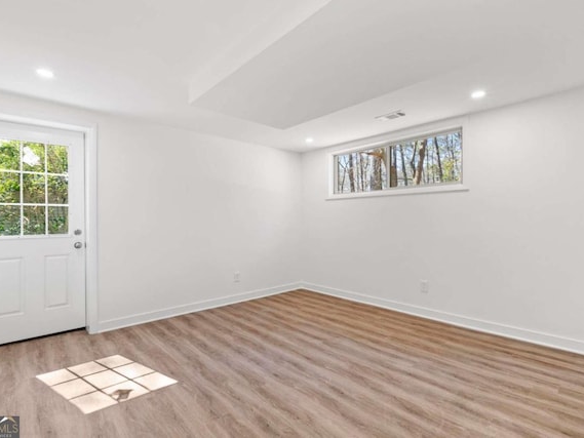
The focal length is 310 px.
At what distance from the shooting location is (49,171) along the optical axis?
10.7ft

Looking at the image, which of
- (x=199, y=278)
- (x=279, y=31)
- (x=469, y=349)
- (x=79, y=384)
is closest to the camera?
(x=279, y=31)

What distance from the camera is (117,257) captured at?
3.56 meters

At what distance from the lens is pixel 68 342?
3.09 metres

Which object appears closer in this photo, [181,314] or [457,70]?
[457,70]

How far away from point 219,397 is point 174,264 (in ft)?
7.33

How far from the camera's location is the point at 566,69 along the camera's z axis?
260cm

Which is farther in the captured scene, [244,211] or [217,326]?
[244,211]

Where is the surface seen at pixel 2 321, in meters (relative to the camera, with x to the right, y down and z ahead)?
(-2.81, 1.00, 2.95)

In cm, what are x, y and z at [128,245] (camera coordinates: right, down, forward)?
(-194, 32, 365)

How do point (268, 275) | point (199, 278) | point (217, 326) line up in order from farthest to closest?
point (268, 275) > point (199, 278) > point (217, 326)

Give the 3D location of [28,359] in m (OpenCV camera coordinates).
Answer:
(-2.31, 1.23, 2.67)

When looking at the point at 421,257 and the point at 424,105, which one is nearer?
the point at 424,105

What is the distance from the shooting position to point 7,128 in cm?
302

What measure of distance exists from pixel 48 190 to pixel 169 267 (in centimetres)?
156

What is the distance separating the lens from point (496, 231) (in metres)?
3.46

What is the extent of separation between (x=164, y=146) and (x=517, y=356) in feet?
14.4

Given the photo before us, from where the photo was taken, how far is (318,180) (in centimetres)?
538

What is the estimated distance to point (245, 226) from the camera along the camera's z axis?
15.9 ft

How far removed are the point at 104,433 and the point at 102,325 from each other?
1.91 meters

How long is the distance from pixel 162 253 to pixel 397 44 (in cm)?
339

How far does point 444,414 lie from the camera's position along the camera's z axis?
2012mm

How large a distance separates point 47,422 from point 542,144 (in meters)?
4.63
